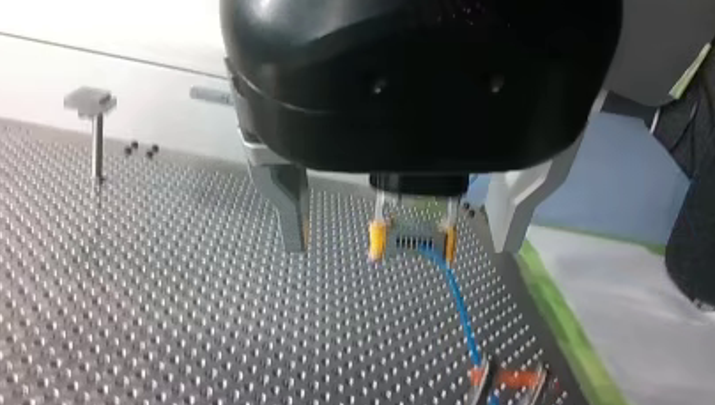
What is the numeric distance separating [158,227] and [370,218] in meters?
0.288

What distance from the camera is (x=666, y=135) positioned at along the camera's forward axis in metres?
1.280

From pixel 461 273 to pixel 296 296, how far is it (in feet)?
0.744

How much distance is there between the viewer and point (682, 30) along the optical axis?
1197 mm

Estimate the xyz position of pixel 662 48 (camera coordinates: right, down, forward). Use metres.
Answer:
(0.691, -0.348, 1.226)

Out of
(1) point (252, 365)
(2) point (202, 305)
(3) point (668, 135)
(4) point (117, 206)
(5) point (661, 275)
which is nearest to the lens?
(1) point (252, 365)

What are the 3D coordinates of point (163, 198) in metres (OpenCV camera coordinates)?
(-0.242, -0.004, 0.673)

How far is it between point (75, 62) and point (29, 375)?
100.1 cm

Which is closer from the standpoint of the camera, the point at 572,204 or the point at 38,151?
the point at 38,151

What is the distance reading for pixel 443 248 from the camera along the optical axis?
39.4cm

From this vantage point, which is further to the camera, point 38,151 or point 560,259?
point 560,259

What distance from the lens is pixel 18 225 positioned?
1.800 ft

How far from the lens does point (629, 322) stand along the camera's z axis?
2.174ft

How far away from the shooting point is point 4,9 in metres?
1.146

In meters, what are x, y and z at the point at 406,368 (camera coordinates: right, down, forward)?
(0.043, 0.147, 0.473)

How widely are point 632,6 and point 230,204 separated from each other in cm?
104.7

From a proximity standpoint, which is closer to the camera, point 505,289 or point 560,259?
point 505,289

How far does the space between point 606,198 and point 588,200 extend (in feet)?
0.140

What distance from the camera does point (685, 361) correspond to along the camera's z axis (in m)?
0.610

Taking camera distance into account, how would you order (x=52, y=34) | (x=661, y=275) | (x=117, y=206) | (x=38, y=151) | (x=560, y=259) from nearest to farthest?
(x=117, y=206) → (x=38, y=151) → (x=560, y=259) → (x=661, y=275) → (x=52, y=34)

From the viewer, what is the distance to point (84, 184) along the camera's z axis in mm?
663

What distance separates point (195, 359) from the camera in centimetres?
42.8

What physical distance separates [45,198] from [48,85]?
0.722 metres
